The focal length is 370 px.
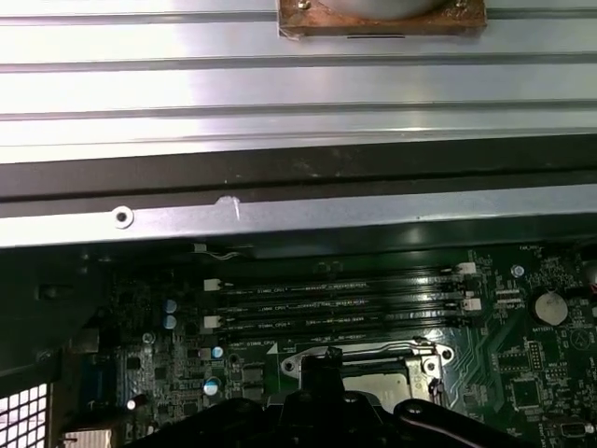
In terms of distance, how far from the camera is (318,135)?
10.57 inches

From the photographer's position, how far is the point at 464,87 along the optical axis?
279mm

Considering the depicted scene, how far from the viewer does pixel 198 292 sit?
22.5 cm

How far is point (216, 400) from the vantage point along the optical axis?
21.3cm

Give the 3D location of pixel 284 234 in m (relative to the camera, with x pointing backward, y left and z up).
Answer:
(-0.087, 0.003, -0.001)

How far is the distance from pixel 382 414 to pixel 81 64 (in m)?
0.30

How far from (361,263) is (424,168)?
0.499ft

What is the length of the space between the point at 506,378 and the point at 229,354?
168 mm

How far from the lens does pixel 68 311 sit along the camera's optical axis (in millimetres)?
154

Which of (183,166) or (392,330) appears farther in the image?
(392,330)

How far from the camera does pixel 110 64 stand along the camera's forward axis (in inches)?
10.63

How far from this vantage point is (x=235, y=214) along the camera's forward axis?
0.08 m

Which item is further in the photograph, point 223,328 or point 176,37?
point 176,37

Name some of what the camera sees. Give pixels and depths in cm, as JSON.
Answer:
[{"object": "cpu", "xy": [373, 383], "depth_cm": 21.1}]

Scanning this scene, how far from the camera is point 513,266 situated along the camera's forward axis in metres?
0.23

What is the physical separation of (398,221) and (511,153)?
3.1cm

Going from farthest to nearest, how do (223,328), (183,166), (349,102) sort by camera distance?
(349,102), (223,328), (183,166)

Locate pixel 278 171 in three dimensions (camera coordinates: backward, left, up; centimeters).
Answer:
(-8.1, 0.4, 1.3)
